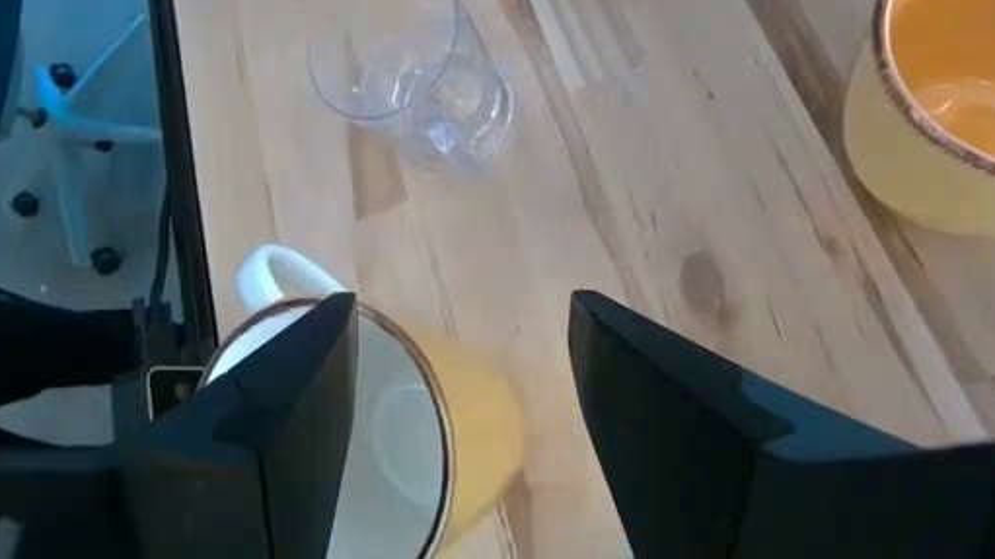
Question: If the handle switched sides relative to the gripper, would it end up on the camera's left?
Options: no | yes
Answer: no

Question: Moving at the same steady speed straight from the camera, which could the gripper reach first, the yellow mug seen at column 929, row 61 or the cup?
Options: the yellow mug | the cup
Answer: the yellow mug

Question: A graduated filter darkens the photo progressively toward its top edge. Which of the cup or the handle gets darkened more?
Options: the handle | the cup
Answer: the cup

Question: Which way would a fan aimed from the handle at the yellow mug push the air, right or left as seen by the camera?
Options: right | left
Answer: right

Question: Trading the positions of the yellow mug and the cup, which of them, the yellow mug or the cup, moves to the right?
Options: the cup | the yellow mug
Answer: the cup

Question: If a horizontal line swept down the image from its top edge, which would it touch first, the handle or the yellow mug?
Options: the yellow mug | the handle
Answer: the yellow mug

